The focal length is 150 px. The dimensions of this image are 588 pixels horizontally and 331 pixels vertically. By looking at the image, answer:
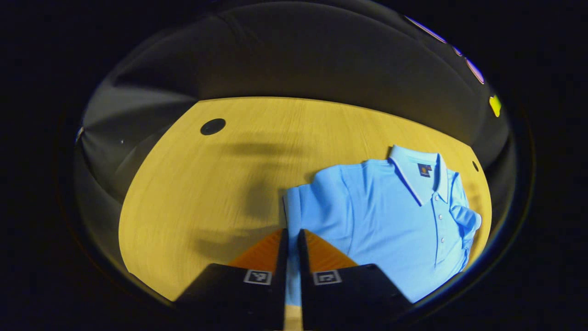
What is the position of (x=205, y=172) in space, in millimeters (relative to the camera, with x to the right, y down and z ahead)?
(-131, 7, 190)

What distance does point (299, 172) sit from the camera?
0.195 metres

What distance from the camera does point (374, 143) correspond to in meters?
0.231

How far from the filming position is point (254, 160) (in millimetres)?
204

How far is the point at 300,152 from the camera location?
213mm

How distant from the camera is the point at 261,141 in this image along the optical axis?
224mm

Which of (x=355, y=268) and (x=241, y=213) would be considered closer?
(x=355, y=268)

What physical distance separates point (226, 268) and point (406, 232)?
8.13 inches

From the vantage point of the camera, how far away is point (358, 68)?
0.192 m

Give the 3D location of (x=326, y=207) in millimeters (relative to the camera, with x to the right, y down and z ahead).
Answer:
(37, 50, 157)

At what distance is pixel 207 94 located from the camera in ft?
0.922

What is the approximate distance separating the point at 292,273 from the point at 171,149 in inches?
12.14

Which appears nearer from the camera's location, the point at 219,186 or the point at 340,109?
the point at 219,186

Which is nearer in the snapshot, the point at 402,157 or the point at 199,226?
the point at 199,226

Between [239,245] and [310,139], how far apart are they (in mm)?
198

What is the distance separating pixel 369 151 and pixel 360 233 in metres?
0.148

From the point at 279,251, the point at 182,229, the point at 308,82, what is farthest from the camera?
the point at 308,82

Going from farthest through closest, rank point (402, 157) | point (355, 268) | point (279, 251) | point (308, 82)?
point (308, 82), point (402, 157), point (279, 251), point (355, 268)

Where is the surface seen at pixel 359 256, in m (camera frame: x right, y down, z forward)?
(0.073, 0.113, 0.126)

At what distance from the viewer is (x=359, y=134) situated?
9.49 inches

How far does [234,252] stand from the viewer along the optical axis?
0.429 feet

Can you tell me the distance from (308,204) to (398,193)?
0.134 m

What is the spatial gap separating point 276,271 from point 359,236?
114mm
